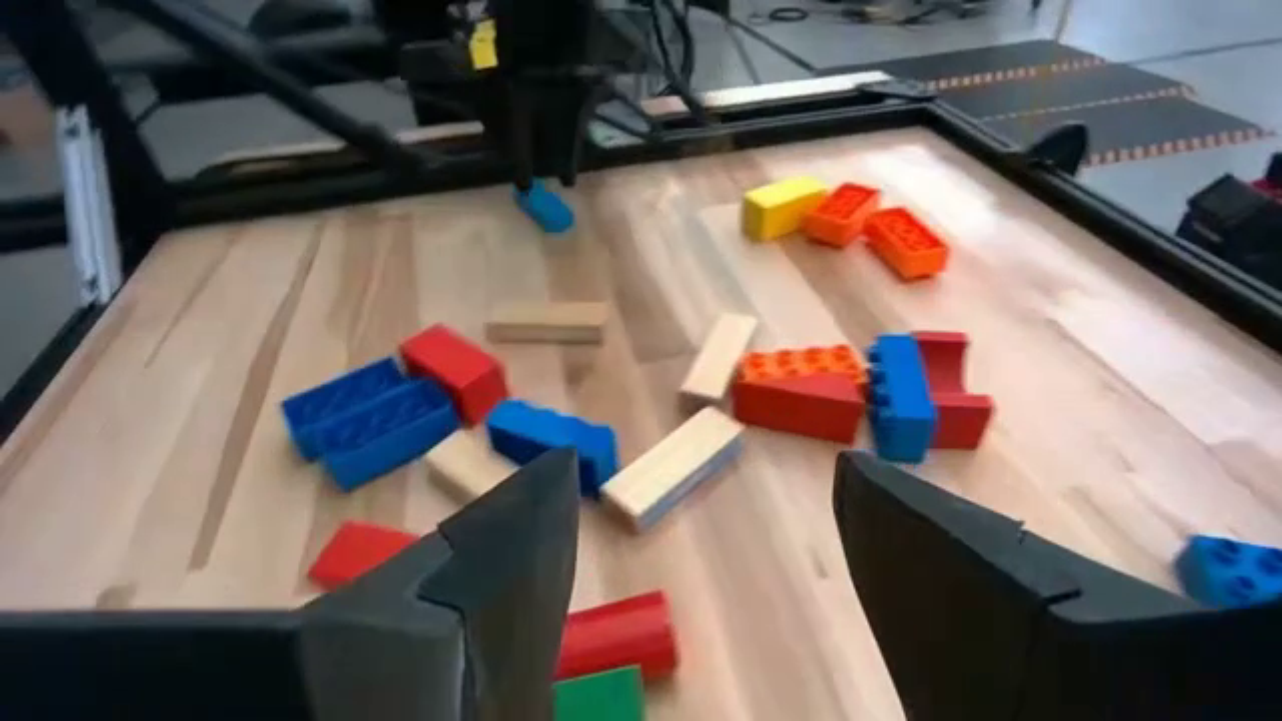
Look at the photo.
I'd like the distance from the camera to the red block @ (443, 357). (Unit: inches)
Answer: About 14.2in
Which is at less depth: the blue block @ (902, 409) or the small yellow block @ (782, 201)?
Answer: The blue block
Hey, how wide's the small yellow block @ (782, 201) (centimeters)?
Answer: About 4.0cm
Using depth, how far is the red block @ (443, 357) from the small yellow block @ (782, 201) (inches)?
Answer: About 10.9in
